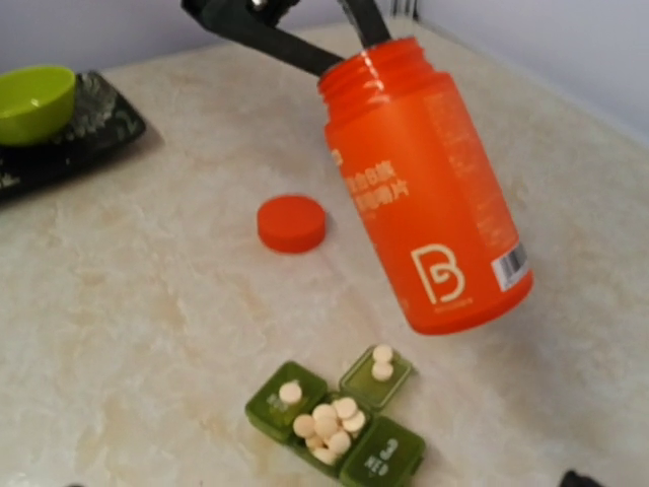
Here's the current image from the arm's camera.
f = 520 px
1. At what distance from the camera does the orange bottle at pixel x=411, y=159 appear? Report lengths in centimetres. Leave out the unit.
16.7
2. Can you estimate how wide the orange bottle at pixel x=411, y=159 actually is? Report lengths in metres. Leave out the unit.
0.049
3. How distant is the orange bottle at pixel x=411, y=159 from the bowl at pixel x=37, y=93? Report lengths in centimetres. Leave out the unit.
49.3
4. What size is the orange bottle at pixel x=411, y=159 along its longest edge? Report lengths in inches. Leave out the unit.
4.0
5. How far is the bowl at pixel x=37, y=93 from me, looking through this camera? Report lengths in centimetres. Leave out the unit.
50.4
